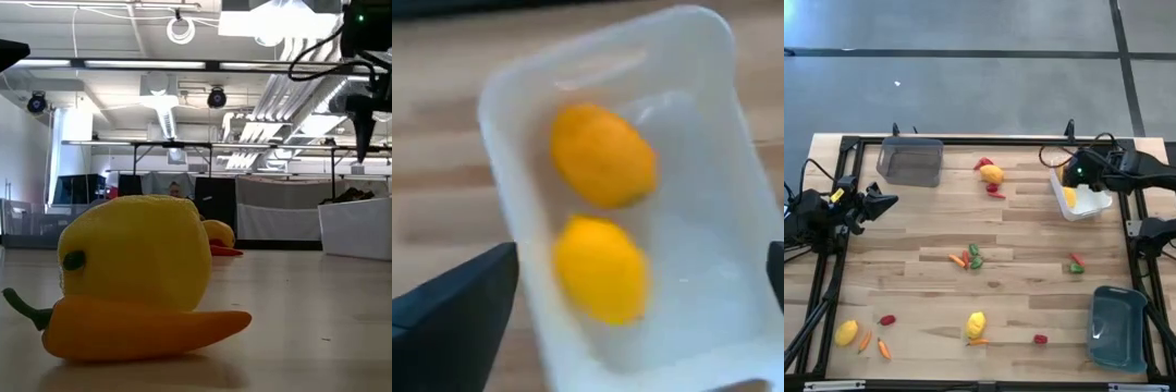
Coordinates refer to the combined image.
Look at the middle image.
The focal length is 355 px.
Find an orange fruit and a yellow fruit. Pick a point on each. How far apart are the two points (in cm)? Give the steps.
Orange fruit: at (602, 155), depth: about 20.7 cm
Yellow fruit: at (601, 269), depth: about 19.8 cm
Offset across the image: about 6.5 cm
Depth offset = 20.7 - 19.8 = 0.9 cm
Total distance = sqrt(offset across the image^2 + depth offset^2) = sqrt(6.5^2 + 0.9^2) = 6.6 cm
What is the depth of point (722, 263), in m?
0.238
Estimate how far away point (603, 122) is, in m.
0.214
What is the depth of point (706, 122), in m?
0.248
